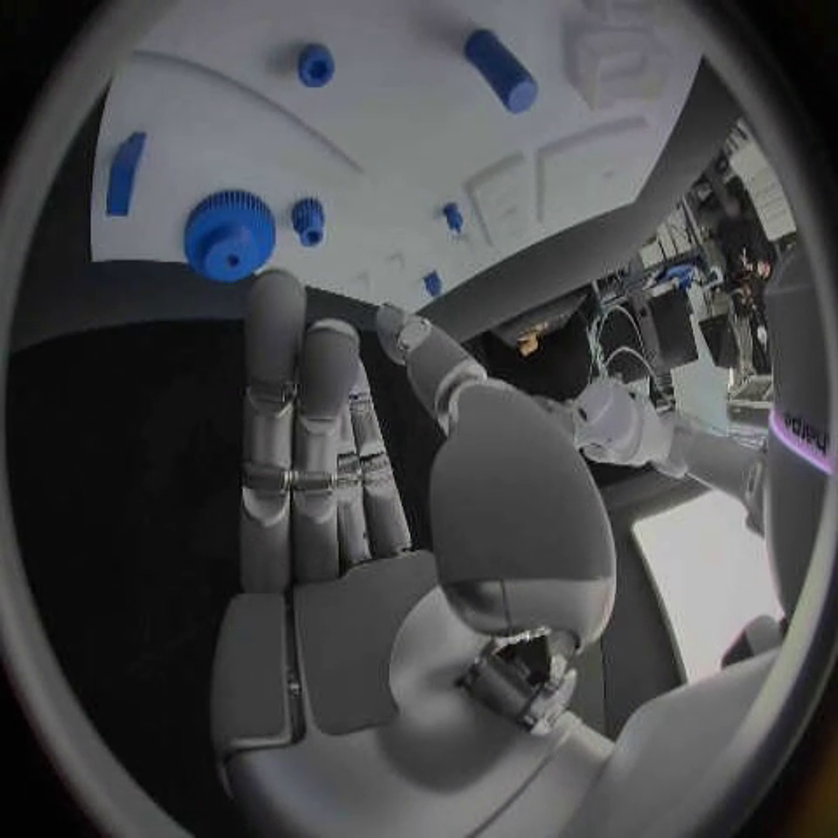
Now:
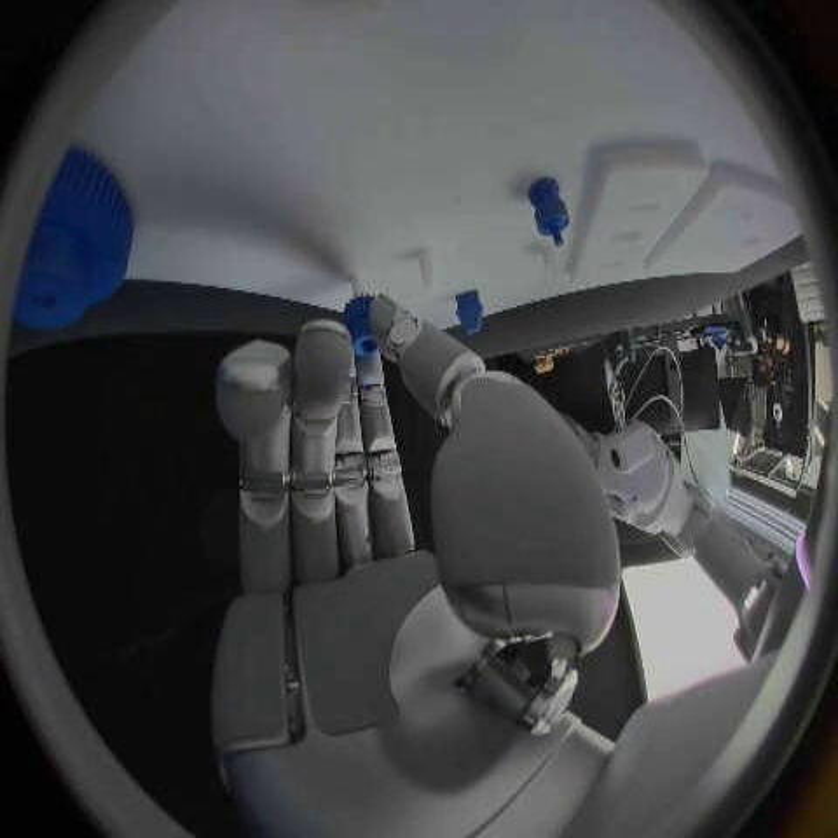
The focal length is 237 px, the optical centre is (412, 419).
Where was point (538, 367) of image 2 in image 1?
[523, 349]
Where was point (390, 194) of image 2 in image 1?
[380, 228]
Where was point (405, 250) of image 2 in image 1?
[389, 253]
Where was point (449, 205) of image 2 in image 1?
[407, 227]
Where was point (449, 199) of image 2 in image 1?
[407, 224]
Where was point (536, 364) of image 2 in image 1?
[521, 346]
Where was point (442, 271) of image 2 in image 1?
[411, 262]
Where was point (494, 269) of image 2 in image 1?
[442, 254]
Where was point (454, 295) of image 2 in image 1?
[422, 278]
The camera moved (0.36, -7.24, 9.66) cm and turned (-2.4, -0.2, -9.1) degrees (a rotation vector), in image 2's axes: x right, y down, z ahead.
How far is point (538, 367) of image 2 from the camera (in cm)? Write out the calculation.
Match in image 1: (523, 349)
Lens distortion: too large to triangulate
Depth ≈ 176.1 cm
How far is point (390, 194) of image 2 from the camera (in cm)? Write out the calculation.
Match in image 1: (380, 228)
Lens distortion: too large to triangulate
Depth ≈ 7.2 cm
